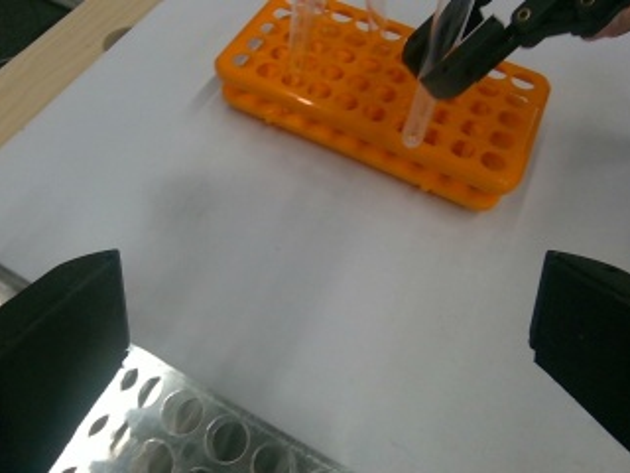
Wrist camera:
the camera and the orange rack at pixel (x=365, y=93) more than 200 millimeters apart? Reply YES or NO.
YES
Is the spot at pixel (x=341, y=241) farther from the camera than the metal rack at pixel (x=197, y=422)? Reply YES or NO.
YES
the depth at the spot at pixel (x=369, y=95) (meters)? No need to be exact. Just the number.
0.32
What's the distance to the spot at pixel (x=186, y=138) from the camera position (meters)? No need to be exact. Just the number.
0.35
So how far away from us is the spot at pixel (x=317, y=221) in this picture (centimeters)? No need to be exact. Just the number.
32
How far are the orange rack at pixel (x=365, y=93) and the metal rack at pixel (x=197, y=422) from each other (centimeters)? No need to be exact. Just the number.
25
